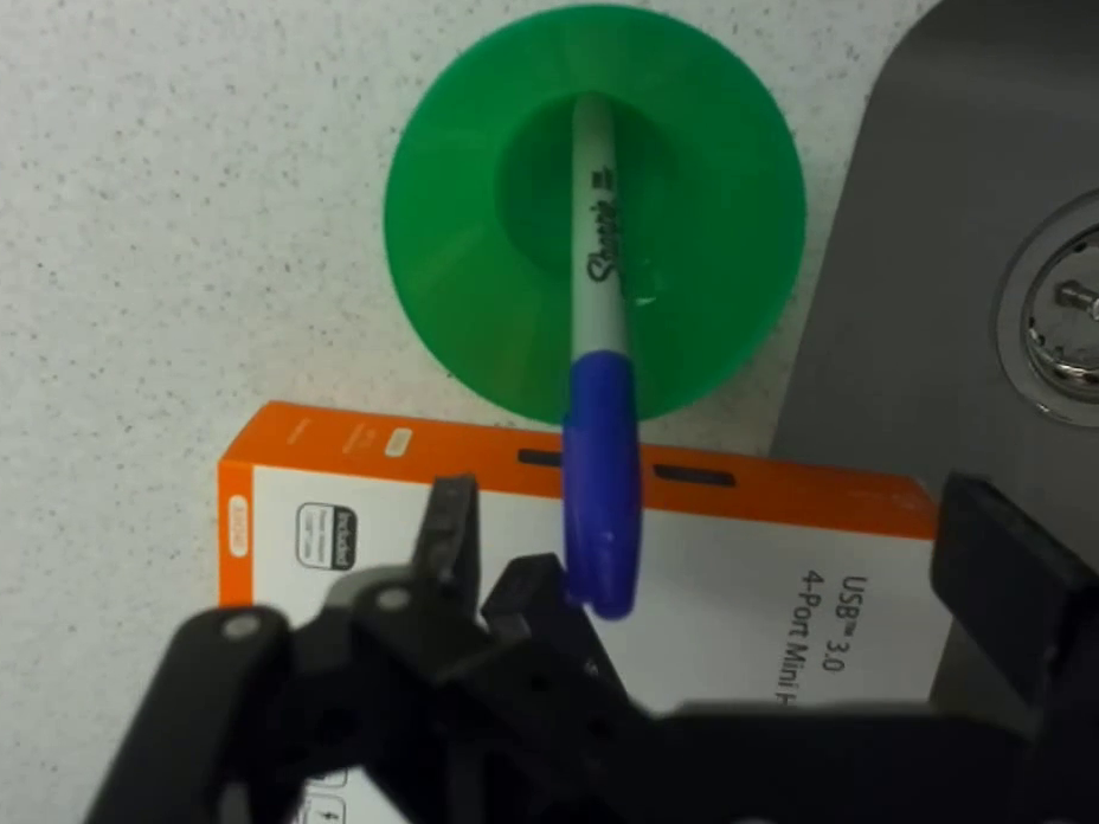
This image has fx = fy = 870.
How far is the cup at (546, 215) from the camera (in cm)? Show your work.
Actual size ≈ 7.8 cm
Edges: (382, 224), (806, 202)
Size in pixels = √((806 − 382)² + (224 − 202)²) = 425 px
Distance = focal length × actual size / size in pixels = 870 × 7.8 / 425 = 16.0 cm
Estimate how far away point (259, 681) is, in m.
0.10
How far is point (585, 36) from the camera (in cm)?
15.2
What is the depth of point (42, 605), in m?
0.29
